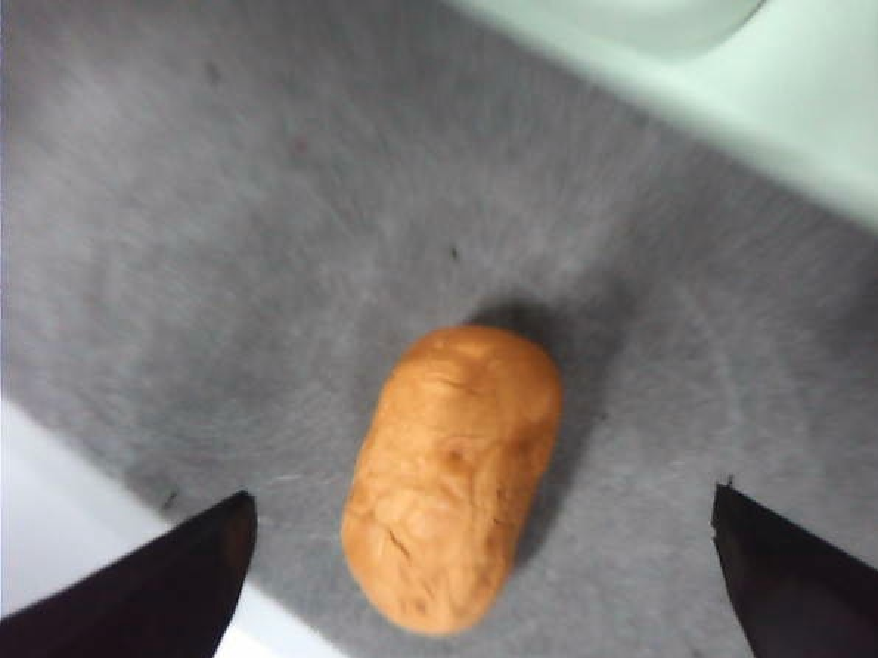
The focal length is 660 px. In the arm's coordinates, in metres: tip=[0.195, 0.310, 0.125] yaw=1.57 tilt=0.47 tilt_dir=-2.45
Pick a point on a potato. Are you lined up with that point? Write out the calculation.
Potato: pixel (453, 458)
Spot straight below the gripper: (574, 442)
Error right in the picture ~ -0.023 m
Error up in the picture ~ 0.001 m
Picture right, in the arm's axes = (cos(yaw), sin(yaw)) = (cos(1.57), sin(1.57)) = (0.001, 1.000)
Picture up, in the arm's axes = (-sin(yaw), cos(yaw)) = (-1.000, 0.001)
Move = error right * picture right + error up * picture up = -0.023 * (0.001, 1.000) + 0.001 * (-1.000, 0.001) = (-0.001, -0.023) m
Target = tip + move = (0.195, 0.310) + (-0.001, -0.023) = (0.194, 0.287) m
Length of the move = sqrt((-0.001)**2 + (-0.023)**2) = 0.023 m
Lined up (within 0.02 m)? 0.023 >= 0.02, so no
